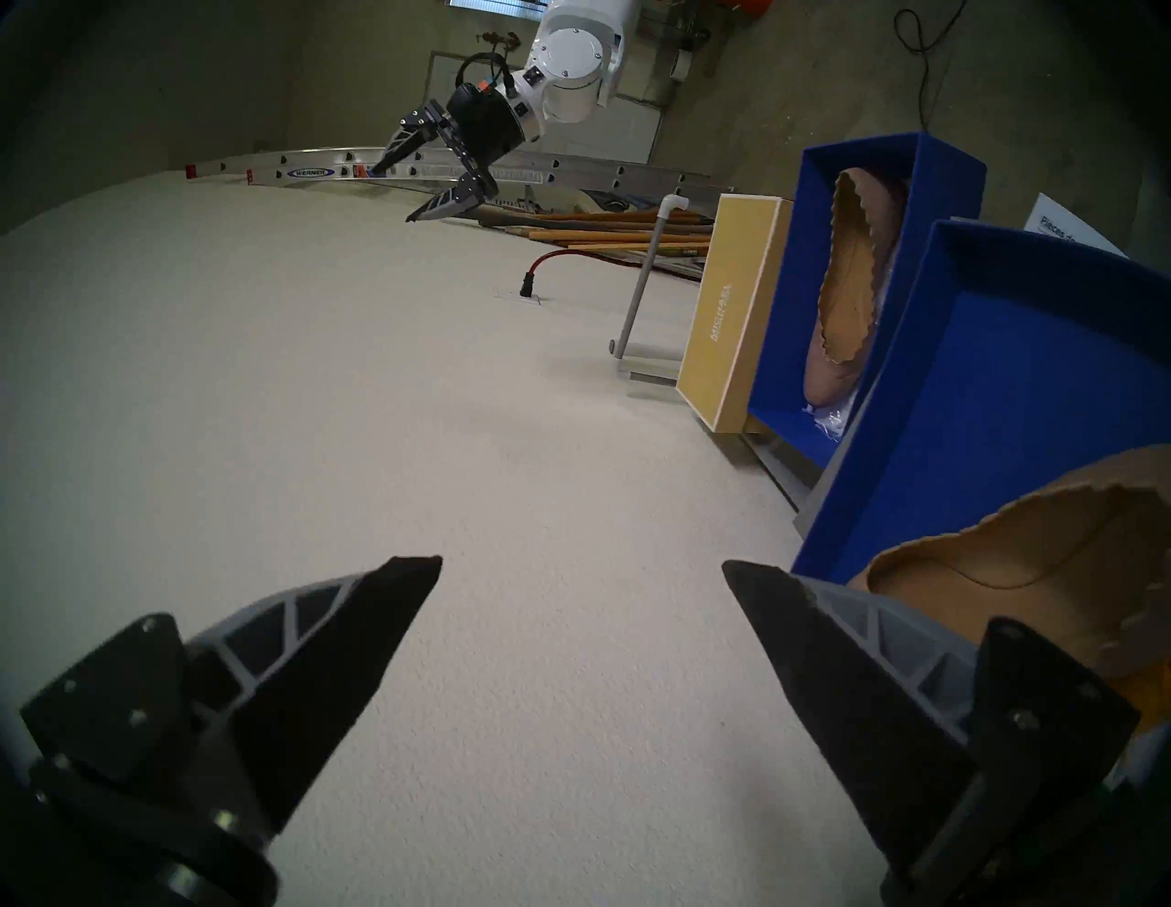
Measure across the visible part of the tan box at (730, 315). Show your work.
True size ~ 28.0 cm
Edges: (706, 424), (757, 195)
Size in the image = sqrt((757 - 706)**2 + (424 - 195)**2) = 235 px
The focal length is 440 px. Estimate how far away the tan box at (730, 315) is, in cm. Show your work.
Depth = focal length * true size / size in the image = 440 * 28.0 / 235 = 52.4 cm
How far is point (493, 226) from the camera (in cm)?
177.6
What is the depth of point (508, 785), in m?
0.250
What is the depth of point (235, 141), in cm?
247.5
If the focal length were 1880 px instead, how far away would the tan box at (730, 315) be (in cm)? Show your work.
Depth = focal length * true size / size in the image = 1880 * 28.0 / 235 = 224.0 cm
